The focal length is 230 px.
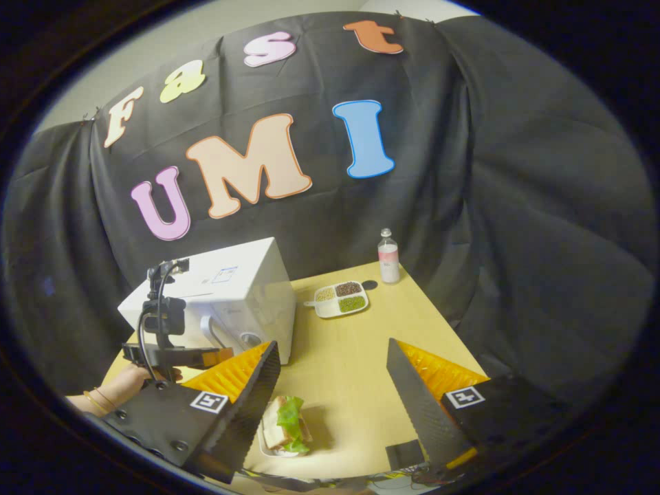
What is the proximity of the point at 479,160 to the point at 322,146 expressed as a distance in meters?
0.558

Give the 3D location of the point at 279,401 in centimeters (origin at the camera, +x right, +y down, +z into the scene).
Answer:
(-8.3, 28.5, 26.8)

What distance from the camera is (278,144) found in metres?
0.599

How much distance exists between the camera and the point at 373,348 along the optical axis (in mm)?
455

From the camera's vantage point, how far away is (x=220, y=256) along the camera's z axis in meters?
0.553

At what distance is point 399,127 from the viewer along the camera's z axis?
592 mm

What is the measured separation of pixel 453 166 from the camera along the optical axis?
0.659 m

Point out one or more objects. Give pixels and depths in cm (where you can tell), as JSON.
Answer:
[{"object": "white divided tray", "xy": [340, 300], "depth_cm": 64.1}, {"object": "small dark disc", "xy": [370, 285], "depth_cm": 69.7}, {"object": "upright clear bottle", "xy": [388, 256]}]

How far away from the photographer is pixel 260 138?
1.908 feet

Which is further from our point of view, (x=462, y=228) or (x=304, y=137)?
(x=462, y=228)

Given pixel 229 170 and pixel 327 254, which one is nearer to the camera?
pixel 229 170

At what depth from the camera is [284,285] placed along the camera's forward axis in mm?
600

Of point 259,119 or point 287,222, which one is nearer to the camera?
point 259,119

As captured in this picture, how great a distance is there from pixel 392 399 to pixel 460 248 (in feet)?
2.399

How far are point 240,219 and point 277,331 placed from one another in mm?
456

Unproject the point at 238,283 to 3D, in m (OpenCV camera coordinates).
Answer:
(-0.175, 0.077, 0.388)

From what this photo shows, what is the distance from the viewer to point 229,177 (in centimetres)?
63.0

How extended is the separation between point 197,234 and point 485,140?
1.105 metres
